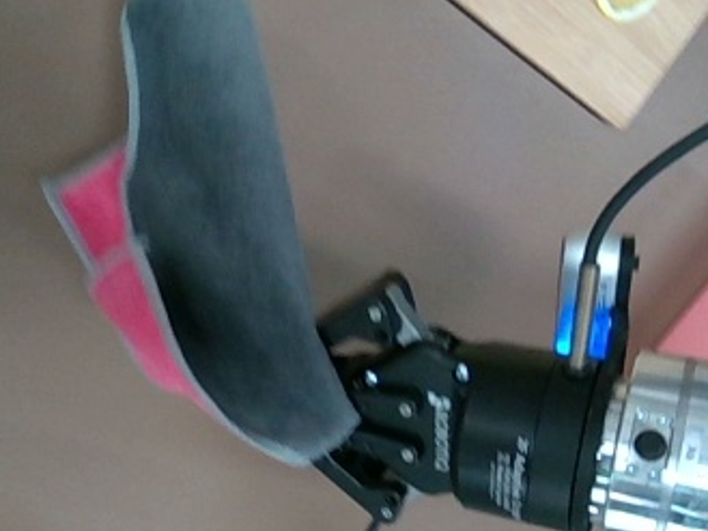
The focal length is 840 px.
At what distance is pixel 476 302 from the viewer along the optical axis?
71.0 cm

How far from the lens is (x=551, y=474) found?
354mm

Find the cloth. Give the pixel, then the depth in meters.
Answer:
(216, 209), 0.445 meters

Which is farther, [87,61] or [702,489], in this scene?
[87,61]

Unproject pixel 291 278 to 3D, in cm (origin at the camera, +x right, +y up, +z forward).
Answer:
(-3.1, -0.7, 42.2)

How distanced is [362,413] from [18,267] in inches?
10.26

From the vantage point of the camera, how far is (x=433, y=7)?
0.559 meters

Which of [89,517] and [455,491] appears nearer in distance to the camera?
[455,491]

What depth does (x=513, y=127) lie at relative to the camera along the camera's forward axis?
2.086 ft

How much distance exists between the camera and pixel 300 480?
28.76 inches

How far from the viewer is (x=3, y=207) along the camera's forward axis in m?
0.511

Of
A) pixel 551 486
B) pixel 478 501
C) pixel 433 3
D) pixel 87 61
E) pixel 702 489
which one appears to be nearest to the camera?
pixel 702 489

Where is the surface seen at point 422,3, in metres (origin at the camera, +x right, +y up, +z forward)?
(0.045, 0.168, 0.555)

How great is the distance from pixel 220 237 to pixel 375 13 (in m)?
0.198

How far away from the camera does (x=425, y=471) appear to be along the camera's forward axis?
39.6 centimetres

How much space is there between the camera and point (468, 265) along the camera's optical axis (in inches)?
26.93

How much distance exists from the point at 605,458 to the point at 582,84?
0.355 meters

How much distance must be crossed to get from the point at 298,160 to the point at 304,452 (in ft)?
0.806
